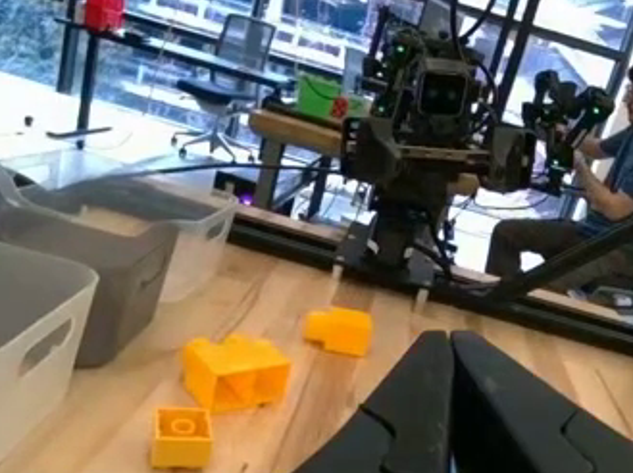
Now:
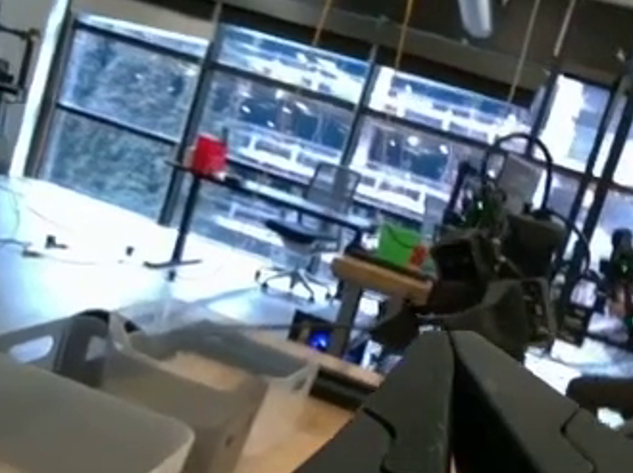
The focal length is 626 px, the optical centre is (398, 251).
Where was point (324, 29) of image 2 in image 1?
out of view
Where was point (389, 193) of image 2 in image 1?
[308, 49]
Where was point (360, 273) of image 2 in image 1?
[281, 128]
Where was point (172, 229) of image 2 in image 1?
[73, 96]
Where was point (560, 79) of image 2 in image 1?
out of view
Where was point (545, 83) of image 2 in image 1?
out of view
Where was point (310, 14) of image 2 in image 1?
out of view
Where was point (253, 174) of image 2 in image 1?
[156, 30]
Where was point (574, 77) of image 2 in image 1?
out of view
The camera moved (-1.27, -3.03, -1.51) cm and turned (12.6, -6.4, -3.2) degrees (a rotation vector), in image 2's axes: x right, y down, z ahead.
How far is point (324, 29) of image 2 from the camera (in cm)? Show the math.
In image 1: out of view, so can't triangulate
Depth ≈ 445.7 cm
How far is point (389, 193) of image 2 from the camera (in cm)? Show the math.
In image 1: (308, 49)
Lens distortion: small
Corrected for the turn = (308, 49) rotated by (-12.6, 6.4, 3.2) degrees = (388, 192)
Parallax in x = 388 - 389 = -1 px, too small to triangulate
Depth ≈ 435.5 cm
